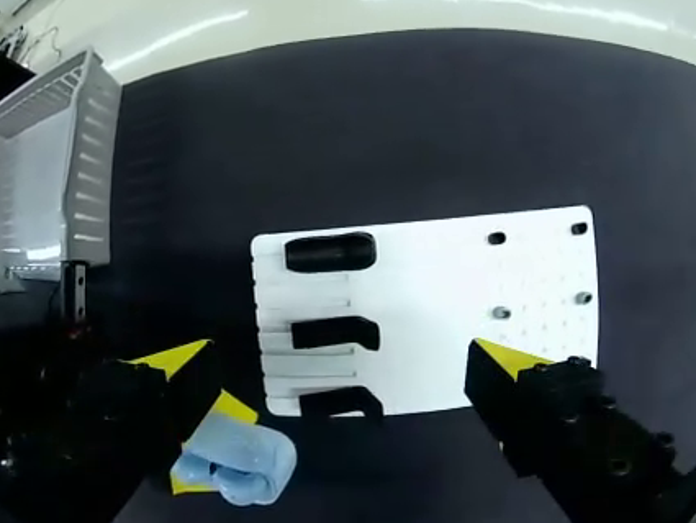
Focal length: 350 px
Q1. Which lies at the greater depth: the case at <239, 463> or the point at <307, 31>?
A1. the point at <307, 31>

